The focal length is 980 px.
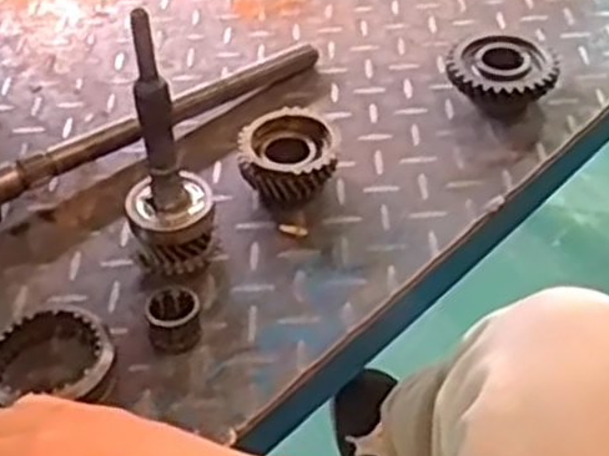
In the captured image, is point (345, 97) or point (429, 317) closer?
point (345, 97)

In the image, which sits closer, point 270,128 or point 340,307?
point 340,307

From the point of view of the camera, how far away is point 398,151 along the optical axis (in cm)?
67.8

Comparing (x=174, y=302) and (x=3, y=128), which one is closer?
(x=174, y=302)

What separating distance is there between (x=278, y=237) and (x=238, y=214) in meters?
0.03

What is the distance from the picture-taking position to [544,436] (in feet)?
1.45

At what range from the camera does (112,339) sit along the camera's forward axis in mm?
552

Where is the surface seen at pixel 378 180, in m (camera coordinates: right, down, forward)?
(0.050, -0.032, 0.659)

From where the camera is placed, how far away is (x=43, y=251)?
0.61m

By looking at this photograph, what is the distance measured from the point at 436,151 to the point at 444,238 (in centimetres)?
8.6

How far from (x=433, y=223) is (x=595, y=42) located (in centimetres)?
24.5

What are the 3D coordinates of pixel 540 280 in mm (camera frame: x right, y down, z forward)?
(350, 78, 1455)

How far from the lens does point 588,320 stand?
0.47 metres

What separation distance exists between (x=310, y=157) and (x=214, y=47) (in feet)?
0.61

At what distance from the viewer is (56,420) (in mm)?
423

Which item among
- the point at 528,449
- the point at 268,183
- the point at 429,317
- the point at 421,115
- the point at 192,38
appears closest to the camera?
the point at 528,449

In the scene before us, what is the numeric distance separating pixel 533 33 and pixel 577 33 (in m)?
0.03

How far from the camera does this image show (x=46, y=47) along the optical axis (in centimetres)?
78.1

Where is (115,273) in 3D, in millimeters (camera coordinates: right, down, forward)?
(-117, 28, 610)

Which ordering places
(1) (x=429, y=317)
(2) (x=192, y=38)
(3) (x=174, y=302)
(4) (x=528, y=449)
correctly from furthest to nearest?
1. (1) (x=429, y=317)
2. (2) (x=192, y=38)
3. (3) (x=174, y=302)
4. (4) (x=528, y=449)

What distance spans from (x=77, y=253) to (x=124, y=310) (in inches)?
2.32

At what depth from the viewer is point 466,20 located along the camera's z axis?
2.581ft

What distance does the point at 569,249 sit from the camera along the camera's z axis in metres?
1.51
